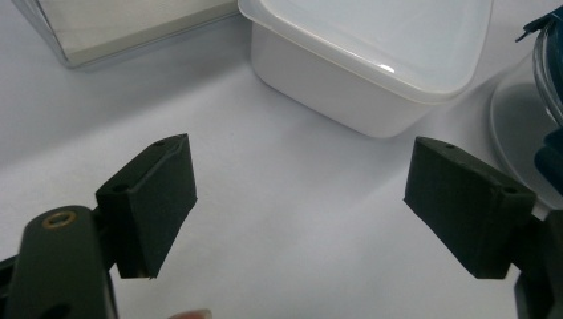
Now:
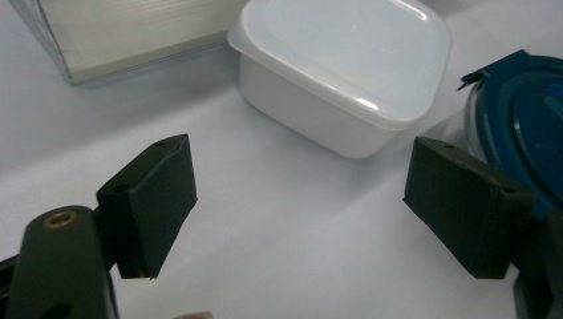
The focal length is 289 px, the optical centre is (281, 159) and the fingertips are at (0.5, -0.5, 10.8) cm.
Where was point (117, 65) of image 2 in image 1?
[117, 45]
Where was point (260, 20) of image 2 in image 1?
out of view
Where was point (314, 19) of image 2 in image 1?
out of view
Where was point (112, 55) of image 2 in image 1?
[110, 33]
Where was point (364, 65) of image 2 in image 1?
[392, 30]
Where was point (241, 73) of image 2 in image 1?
[252, 47]
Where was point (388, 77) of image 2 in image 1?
[421, 43]
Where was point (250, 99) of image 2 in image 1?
[263, 76]
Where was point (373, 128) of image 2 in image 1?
[405, 102]
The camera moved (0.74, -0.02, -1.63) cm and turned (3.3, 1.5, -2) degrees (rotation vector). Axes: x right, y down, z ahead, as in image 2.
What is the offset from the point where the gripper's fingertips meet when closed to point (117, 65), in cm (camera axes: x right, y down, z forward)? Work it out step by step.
Match in image 1: (117, 45)
Lens distortion: small
Without the rotation = (117, 45) rotated by (-3.3, -1.5, 2) degrees = (114, 57)
Disparity in y = 57 − 65 = -8 px, too small to triangulate
Depth by eye ≈ 19.4 cm
Right of the camera = (x − centre x) × depth ÷ focal length = (117 − 281) × 19.4 ÷ 289 = -11.0 cm
Down from the camera = (y − centre y) × depth ÷ focal length = (65 − 159) × 19.4 ÷ 289 = -6.3 cm
From the fingertips = (right, down, depth) − fingertips = (-11.0, -6.3, 19.4) − (0.5, -0.5, 10.8) = (-11.5, -5.8, 8.6) cm
Would the fingertips close on that exact spot? no
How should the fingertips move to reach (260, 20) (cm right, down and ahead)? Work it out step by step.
Match in image 1: out of view, so can't triangulate
Depth by eye ≈ 16.5 cm
Right of the camera = (x − centre x) × depth ÷ focal length = (260 − 281) × 16.5 ÷ 289 = -1.2 cm
Down from the camera = (y − centre y) × depth ÷ focal length = (20 − 159) × 16.5 ÷ 289 = -7.9 cm
From the fingertips = (right, down, depth) − fingertips = (-1.2, -7.9, 16.5) − (0.5, -0.5, 10.8) = (-1.7, -7.4, 5.7) cm
Would the fingertips close on that exact spot? no
